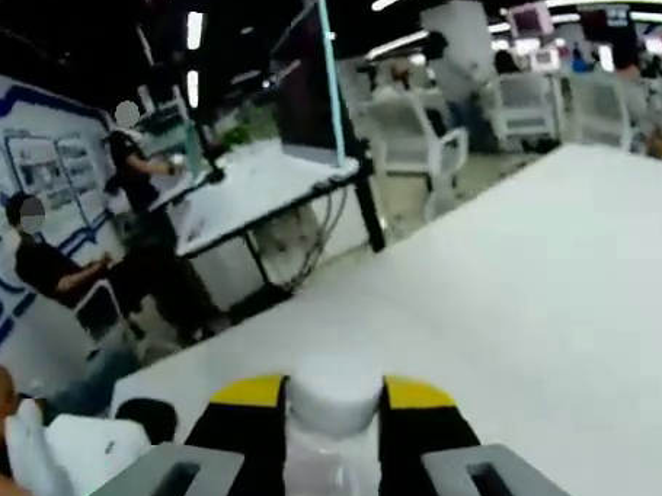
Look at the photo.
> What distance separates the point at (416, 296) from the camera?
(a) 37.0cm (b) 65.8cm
a
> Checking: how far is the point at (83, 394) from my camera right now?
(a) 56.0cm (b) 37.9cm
a
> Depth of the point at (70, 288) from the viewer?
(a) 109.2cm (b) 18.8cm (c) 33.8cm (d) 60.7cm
a
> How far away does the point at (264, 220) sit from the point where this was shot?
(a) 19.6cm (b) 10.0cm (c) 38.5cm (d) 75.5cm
c
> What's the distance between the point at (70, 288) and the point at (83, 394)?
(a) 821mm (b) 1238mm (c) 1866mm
a
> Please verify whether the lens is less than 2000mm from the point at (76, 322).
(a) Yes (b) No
a
